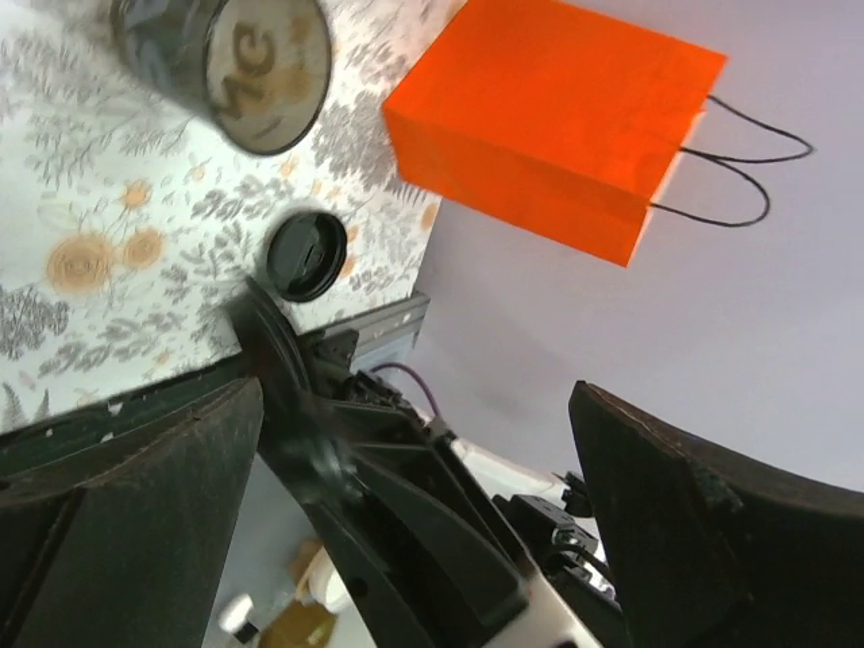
**Question:** Gripper needs to go left or right to reach the lid seen at (307,253)? Reply in plain English.
**Answer:** The answer is left.

**Question:** If the end effector travels 10 cm straight along where it's pointed, does it stop short of the lid seen at (307,253)?
**Answer:** yes

